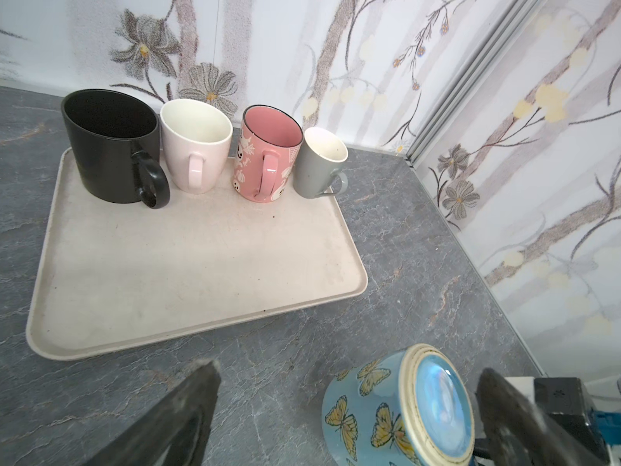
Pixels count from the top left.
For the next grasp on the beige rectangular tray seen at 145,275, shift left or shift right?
Left.

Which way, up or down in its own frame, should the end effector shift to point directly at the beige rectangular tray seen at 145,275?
Down.

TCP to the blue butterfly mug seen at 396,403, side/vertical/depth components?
38 mm right; 104 mm down; 56 mm forward.

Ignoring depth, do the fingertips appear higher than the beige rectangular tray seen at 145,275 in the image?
No.

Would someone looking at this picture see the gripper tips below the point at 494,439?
No.

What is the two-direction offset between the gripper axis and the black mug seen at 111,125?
284 mm left; 52 mm up.

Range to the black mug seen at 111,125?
318 mm.

